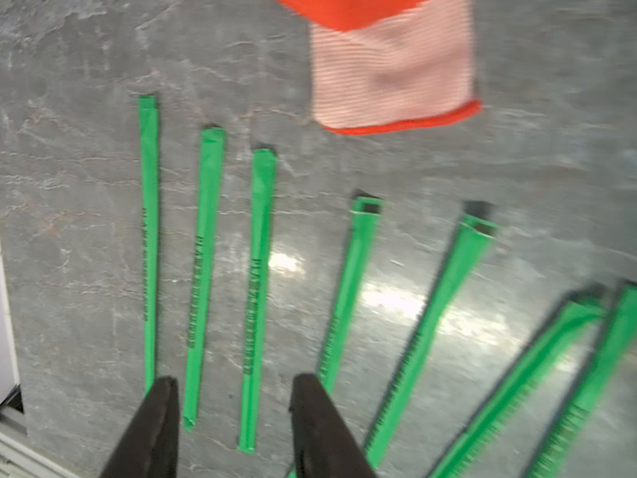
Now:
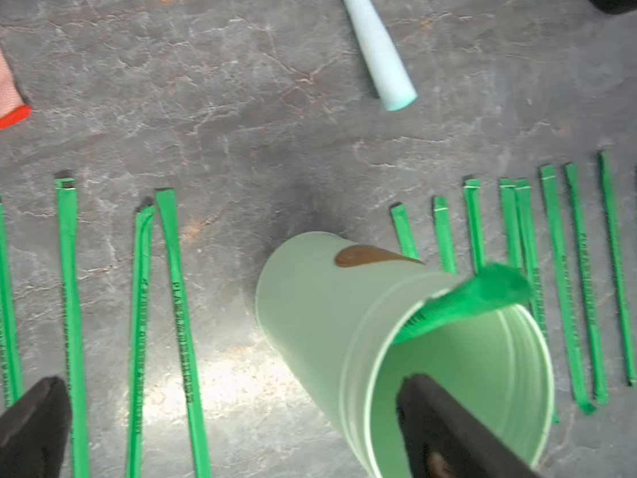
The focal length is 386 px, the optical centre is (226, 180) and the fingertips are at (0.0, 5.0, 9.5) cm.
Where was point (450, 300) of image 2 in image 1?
out of view
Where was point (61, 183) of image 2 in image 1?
[472, 221]
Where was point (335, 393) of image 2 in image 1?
out of view
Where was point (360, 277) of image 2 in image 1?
out of view
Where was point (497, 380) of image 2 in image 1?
out of view
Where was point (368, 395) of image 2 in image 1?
out of view
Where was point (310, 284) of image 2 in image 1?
out of view
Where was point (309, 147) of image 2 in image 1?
out of view
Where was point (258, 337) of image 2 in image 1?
out of view
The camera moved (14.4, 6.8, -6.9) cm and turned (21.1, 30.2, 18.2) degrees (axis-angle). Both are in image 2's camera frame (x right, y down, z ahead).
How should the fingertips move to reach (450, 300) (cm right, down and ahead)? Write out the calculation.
Same point in image 1: out of view, so can't triangulate
Depth ≈ 14.9 cm
Right of the camera ≈ 8.6 cm
Down from the camera ≈ 4.4 cm
Offset = (right, down, depth) - fingertips = (8.6, 4.4, 14.9) - (0.0, 5.0, 9.5) = (8.6, -0.6, 5.4) cm
Would the fingertips close on that exact spot? no
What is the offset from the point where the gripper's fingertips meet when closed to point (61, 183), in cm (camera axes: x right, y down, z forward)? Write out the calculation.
Same point in image 1: (472, 221)
Lens distortion: small
Without the rotation = (472, 221) rotated by (-21.1, -30.2, -18.2) degrees = (273, 313)
Disparity in x = 273 - 61 = 212 px
Pixels from centre = 273 - 226 = 47 px
Depth = (focal length * move right - pixels from centre * move ahead) / disparity = (386 * 14.4 - 47 * (-6.9)) / 212 = (5558.4 - (-324.3)) / 212 = 5882.7 / 212 = 27.7 cm
Right of the camera = (x - centre x) * depth / focal length = (61 - 226) * 27.7 / 386 = -11.8 cm
Down from the camera = (y - centre y) * depth / focal length = (183 - 180) * 27.7 / 386 = 0.2 cm
Offset = (right, down, depth) - fingertips = (-11.8, 0.2, 27.7) - (0.0, 5.0, 9.5) = (-11.8, -4.8, 18.2) cm
Would the fingertips close on that exact spot? no
